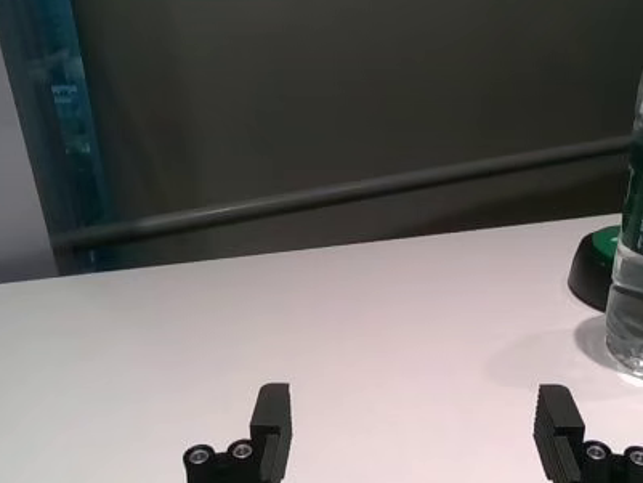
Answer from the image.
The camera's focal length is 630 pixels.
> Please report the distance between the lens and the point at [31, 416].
Its depth is about 32.7cm.
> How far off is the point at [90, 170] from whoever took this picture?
The point at [90, 170] sits about 83.4cm away.
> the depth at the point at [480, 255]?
About 45.5cm from the camera.
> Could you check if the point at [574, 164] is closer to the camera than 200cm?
yes
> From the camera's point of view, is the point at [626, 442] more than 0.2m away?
yes
